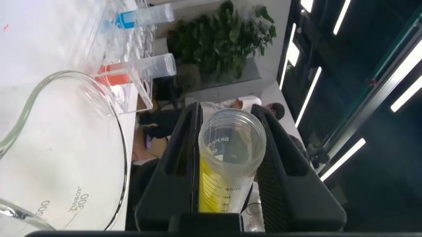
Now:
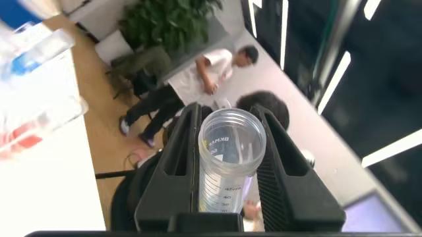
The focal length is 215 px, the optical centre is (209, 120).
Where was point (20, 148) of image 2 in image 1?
[109, 83]
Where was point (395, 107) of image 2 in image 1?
[397, 208]
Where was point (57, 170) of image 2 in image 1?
[115, 118]
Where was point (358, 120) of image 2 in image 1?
[354, 206]
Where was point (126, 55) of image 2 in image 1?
hidden
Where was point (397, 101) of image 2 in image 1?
[400, 202]
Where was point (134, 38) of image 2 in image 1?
[177, 50]
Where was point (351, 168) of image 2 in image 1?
out of view
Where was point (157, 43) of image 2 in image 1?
[195, 61]
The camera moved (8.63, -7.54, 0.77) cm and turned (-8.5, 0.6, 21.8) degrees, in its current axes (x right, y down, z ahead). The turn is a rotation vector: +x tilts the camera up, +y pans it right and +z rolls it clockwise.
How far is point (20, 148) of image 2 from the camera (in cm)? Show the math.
In image 1: (109, 83)
Lens distortion: small
With the camera's turn undone = (109, 83) rotated by (8.5, -0.6, -21.8) degrees = (91, 92)
Shift in x = 91 - 20 = 71 px
Pixels from centre = 91 - 209 = -118 px
Depth = (focal length * move right - pixels from centre * move ahead) / shift = (215 * 8.63 - (-118) * 0.77) / 71 = (1855.45 - (-90.86)) / 71 = 1946.31 / 71 = 27.4 cm
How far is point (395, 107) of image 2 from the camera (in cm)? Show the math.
In image 1: (397, 208)
Lens distortion: small
With the camera's turn undone = (397, 208) rotated by (8.5, -0.6, -21.8) degrees = (401, 101)
Shift in x = 401 - 395 = 6 px, too small to triangulate
Estimated depth ≈ 307.6 cm
